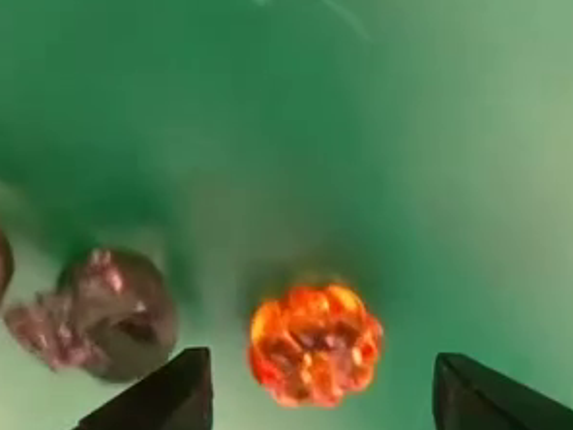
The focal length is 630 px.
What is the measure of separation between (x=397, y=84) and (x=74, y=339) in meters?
0.06

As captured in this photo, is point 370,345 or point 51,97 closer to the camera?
point 51,97

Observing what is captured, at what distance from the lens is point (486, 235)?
104 mm

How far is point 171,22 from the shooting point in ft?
0.27

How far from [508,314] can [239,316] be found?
1.93 inches

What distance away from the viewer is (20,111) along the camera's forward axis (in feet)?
0.27

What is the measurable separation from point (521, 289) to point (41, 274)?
0.267 ft

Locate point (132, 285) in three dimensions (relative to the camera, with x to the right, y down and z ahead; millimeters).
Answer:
(-23, 11, 94)

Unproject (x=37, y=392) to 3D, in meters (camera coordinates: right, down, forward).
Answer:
(-0.045, 0.032, 0.110)

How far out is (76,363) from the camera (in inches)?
3.97

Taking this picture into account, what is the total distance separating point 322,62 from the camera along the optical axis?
8.6 centimetres

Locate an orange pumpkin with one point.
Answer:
[314, 343]

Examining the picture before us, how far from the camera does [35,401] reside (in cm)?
11.1

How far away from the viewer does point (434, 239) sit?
103 mm

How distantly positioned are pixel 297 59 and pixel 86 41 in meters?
0.03

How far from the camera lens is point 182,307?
10.4 cm

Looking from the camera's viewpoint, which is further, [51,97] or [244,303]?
[244,303]
